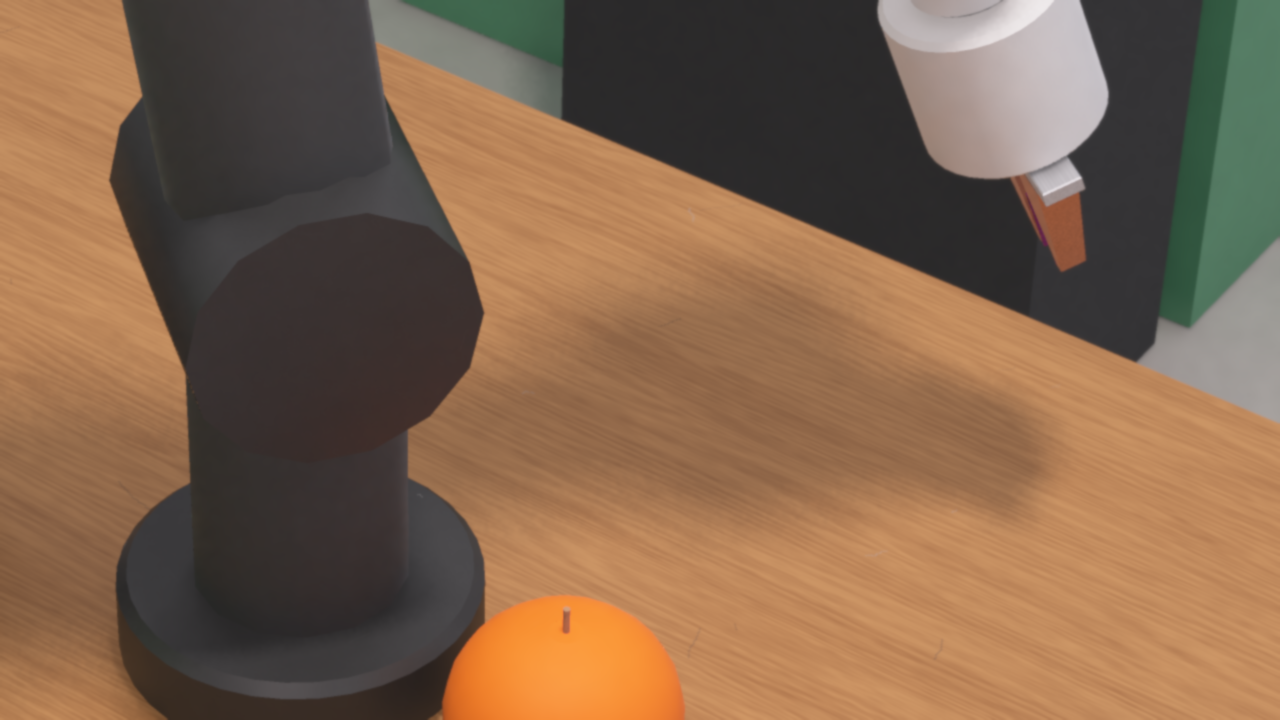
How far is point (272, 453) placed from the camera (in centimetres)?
136.5

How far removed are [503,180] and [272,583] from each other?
0.340 metres

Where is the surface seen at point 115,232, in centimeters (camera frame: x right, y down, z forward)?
(-21.6, -5.2, 168.6)

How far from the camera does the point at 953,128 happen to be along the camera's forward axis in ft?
4.688

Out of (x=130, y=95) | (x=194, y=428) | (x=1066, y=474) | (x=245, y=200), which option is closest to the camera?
(x=245, y=200)

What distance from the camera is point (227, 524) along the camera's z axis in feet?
4.663

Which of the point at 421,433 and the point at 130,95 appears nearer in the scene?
the point at 421,433

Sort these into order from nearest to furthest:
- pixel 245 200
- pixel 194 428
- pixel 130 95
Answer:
pixel 245 200 < pixel 194 428 < pixel 130 95

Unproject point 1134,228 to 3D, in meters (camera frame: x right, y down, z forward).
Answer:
(0.368, -0.098, 3.052)

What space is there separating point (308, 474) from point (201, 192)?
4.69 inches

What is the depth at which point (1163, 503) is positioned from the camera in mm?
1572

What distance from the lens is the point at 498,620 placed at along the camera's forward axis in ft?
4.599

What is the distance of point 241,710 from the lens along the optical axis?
1.430 m

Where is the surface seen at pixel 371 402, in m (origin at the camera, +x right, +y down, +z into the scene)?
(-0.089, 0.014, 1.366)

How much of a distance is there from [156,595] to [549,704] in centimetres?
16.9

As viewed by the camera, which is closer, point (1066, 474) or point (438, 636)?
point (438, 636)

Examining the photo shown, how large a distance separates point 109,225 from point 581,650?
398 mm

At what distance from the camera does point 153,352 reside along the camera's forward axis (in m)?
1.625

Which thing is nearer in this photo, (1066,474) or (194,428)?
(194,428)

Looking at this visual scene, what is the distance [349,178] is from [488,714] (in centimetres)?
18.9

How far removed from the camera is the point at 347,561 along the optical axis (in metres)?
1.428

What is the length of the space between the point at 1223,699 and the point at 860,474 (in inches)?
6.93

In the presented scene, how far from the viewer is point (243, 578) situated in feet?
4.700
